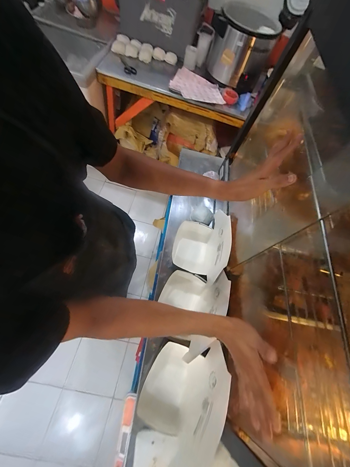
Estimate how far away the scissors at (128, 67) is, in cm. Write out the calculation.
Edges: (119, 59), (136, 73)
True size parallel to the image plane ~ 14.4 cm
Size in the image = sqrt((136 - 119)**2 + (73 - 59)**2) = 22 px
Focal length ~ 190 px
Distance = focal length * true size / size in the image = 190 * 14.4 / 22 = 124.4 cm
